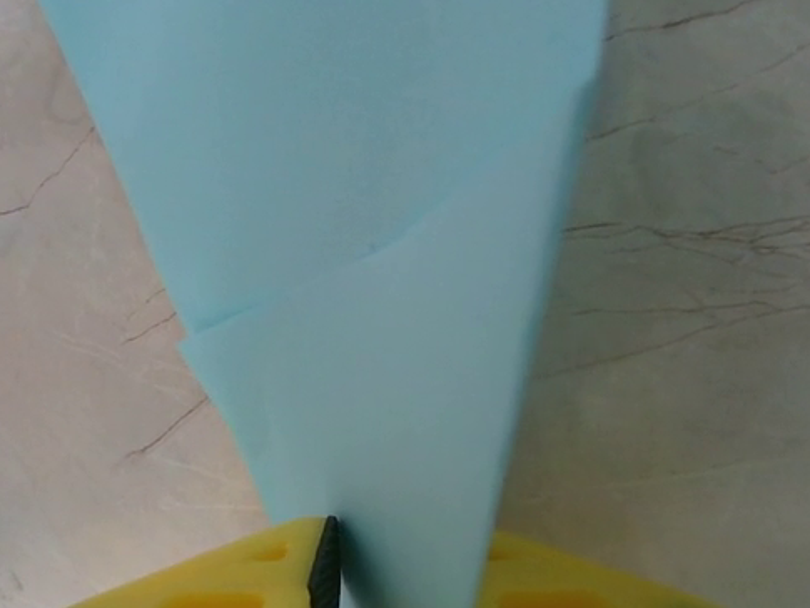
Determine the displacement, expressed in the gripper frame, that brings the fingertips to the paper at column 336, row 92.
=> left by 6 mm, up by 58 mm, forward by 28 mm
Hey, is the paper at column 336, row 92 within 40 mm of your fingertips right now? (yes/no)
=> no
